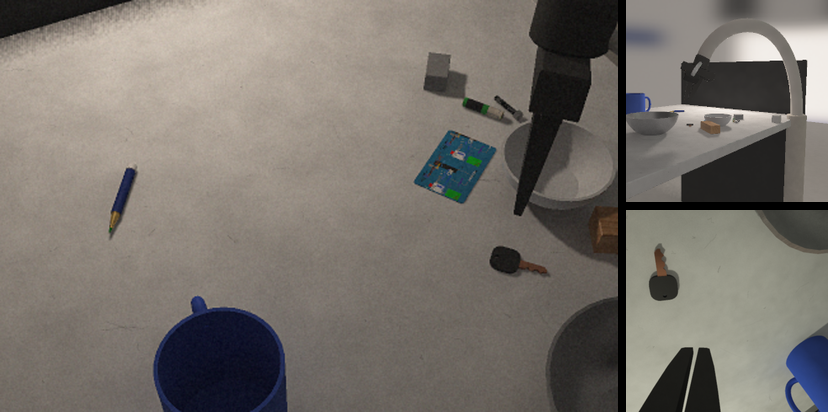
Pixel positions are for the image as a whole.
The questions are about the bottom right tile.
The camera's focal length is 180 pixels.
Does the gap between the lens and the key at (662, 281) exceed 100 mm?
yes
Please determine how far apart the key at (662, 281) and the spot at pixel (730, 278) are. Give it in mm. No need to be exact. Answer in a sentence.
My estimate is 71 mm.
How far does the camera sit from the spot at pixel (646, 382), in mm? No need to be exact. Tell me briefly.
249 mm.
Compute the depth of the spot at pixel (759, 232) in camera coordinates. Give it in mm. No need to be exact. Tell me briefly.
Looks like 184 mm.
camera to the spot at pixel (693, 239) distance pls
Give it in mm. No need to be exact. Tell me briefly.
Somewhere near 166 mm.
Now determine: the spot at pixel (811, 281) or the spot at pixel (628, 294), which is farther from the camera? Tell me briefly.
Probably the spot at pixel (811, 281).
Who is nearer to the camera, the spot at pixel (730, 278) or the spot at pixel (697, 339)? Tell me briefly.
Closer: the spot at pixel (730, 278)
